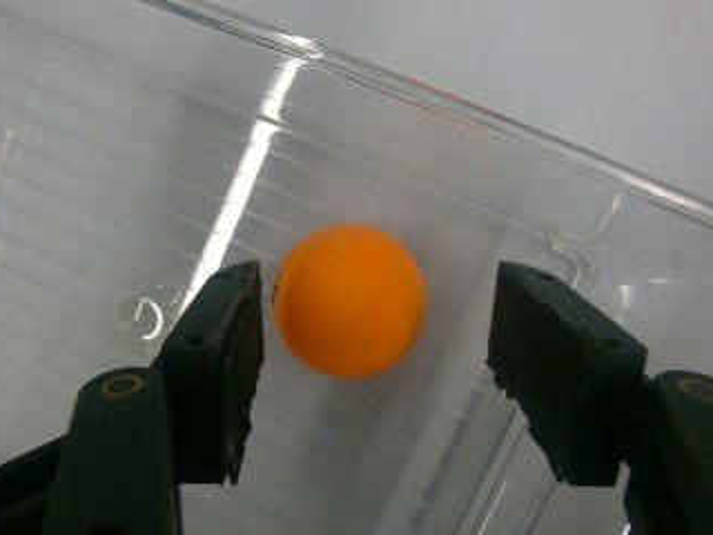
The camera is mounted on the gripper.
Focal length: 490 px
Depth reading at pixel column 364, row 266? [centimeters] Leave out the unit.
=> 11.0
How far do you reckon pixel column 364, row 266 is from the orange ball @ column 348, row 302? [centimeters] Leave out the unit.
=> 1.5
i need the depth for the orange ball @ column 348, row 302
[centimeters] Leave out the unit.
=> 12.2
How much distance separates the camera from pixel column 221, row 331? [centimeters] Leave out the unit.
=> 7.7
